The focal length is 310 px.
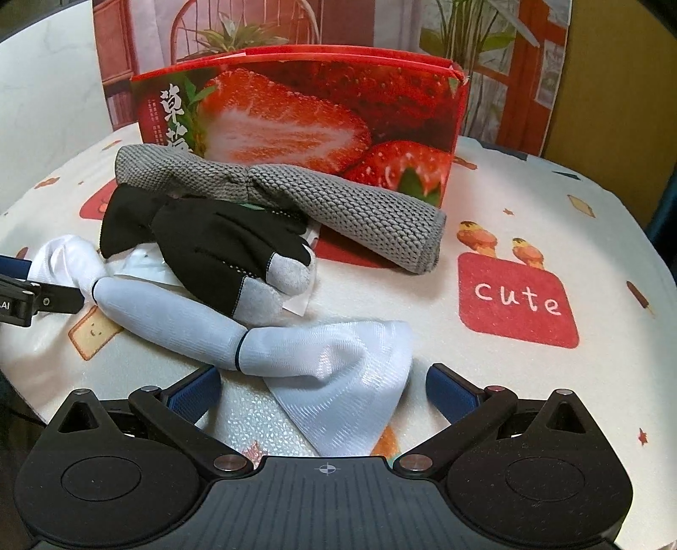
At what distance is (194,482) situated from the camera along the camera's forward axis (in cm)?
4.8

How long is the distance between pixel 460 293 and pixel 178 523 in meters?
0.199

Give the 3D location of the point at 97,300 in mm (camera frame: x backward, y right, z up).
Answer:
(-167, -148, -4)

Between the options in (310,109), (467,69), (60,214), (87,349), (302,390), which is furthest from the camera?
(467,69)

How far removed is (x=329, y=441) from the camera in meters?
0.125

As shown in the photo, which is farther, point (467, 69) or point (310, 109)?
point (467, 69)

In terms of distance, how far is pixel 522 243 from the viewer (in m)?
0.238

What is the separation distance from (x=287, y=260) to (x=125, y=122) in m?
1.015

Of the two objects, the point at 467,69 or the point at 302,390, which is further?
the point at 467,69

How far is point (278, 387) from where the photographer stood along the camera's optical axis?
5.74 inches

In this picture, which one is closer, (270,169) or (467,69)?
(270,169)

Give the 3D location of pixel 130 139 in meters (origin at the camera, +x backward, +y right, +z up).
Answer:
(-0.457, -0.366, 0.292)

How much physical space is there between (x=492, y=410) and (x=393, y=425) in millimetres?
71

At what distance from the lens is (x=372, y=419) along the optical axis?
12.0cm

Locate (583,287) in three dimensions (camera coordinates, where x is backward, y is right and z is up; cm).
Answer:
(-20.1, 21.8, 0.7)

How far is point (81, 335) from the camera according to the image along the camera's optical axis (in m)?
0.168

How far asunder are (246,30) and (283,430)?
78.0cm

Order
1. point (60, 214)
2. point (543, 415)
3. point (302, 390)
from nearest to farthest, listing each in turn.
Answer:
point (543, 415)
point (302, 390)
point (60, 214)

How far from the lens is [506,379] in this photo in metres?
0.150

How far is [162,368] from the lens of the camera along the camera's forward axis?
15.7cm

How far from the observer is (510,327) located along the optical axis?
0.176m

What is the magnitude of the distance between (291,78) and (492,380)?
9.32 inches

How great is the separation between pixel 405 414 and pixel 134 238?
226 millimetres
